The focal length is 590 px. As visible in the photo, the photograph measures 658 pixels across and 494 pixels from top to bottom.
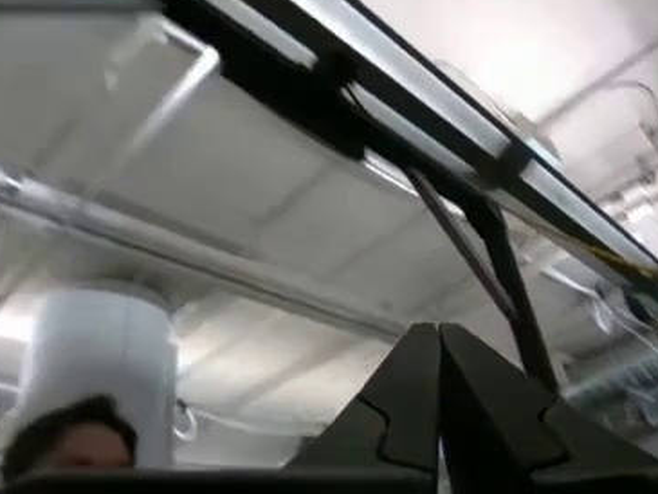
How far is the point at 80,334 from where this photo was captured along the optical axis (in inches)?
120.12

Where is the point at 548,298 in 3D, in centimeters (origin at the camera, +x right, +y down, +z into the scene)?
(163.9, 38.3, 422.2)

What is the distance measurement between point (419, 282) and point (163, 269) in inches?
62.38

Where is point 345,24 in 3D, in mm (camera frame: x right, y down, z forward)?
(38, -485, 1279)

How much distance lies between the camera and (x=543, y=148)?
9.413 ft

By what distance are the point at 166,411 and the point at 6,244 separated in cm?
115.1

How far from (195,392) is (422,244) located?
222.9cm

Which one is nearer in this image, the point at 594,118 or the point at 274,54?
the point at 274,54

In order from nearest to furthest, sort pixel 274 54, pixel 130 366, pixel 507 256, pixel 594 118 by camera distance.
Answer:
1. pixel 274 54
2. pixel 507 256
3. pixel 594 118
4. pixel 130 366

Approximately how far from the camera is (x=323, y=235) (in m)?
3.275

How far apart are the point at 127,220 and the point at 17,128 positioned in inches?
24.64

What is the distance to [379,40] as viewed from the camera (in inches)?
52.21

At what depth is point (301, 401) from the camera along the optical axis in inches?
195.31

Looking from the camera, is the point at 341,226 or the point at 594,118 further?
the point at 341,226

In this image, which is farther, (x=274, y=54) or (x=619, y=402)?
(x=619, y=402)

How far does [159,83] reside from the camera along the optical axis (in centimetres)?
217.1

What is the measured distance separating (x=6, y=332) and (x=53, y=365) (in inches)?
31.72

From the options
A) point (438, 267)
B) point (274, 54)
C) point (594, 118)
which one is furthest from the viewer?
point (438, 267)

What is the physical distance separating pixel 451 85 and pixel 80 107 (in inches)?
55.88

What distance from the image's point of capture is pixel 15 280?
282.1 centimetres

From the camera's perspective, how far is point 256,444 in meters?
5.349

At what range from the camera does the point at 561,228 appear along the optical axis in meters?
1.977

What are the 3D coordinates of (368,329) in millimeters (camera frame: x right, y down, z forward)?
(260, 521, 3729)
